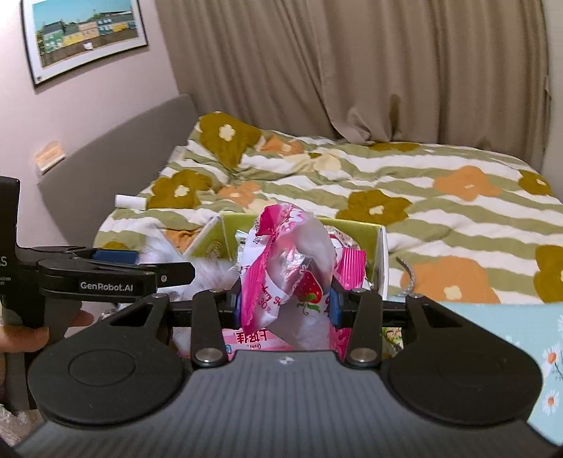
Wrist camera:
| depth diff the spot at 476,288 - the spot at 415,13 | -0.290 meters |
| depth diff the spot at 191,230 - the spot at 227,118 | -0.304 meters |
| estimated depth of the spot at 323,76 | 1.062 meters |
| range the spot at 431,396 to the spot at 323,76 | 1.238 meters |
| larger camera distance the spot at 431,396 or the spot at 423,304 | The spot at 423,304 |
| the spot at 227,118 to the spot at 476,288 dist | 1.160 meters |
